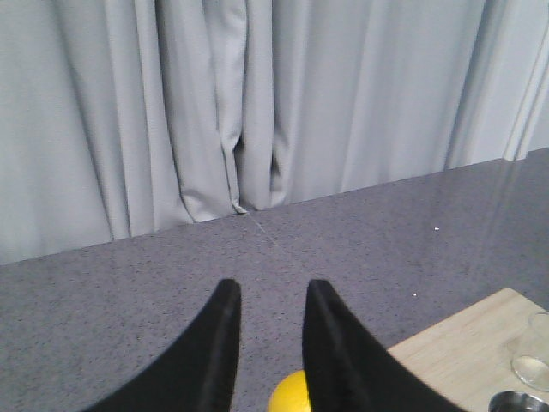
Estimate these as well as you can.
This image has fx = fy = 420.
From this vantage point, how far off is the spot at (x=344, y=17)?
646 millimeters.

From this vantage point, how far off is the spot at (x=149, y=257)?
576 millimeters.

From this vantage point, how far off is the spot at (x=518, y=310)?
511 millimeters.

From this vantage point, how far off is the spot at (x=487, y=274)?
600 millimeters.

From this vantage point, how far off is the spot at (x=27, y=129)?
485 millimeters.

From this vantage point, how far off is the spot at (x=62, y=130)?
502 millimeters.

The spot at (x=303, y=89) is how far from the camera?
640 millimeters.

